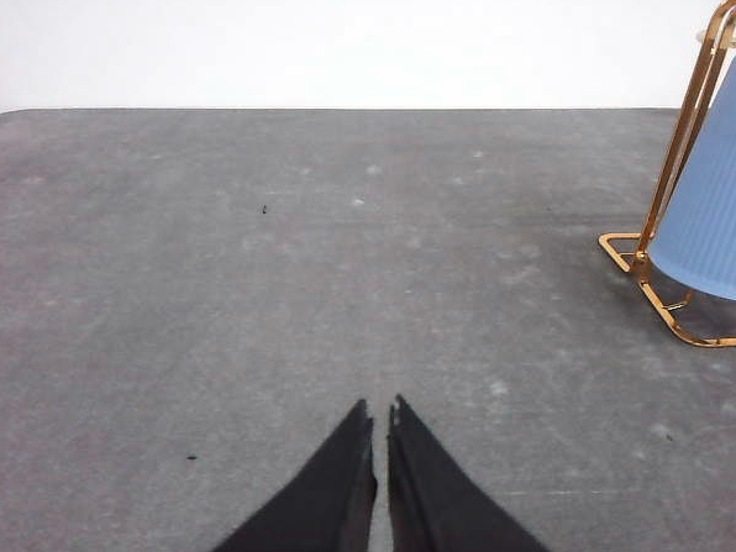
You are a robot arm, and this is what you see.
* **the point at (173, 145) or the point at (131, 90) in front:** the point at (173, 145)
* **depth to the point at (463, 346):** 12.4 inches
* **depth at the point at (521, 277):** 14.8 inches
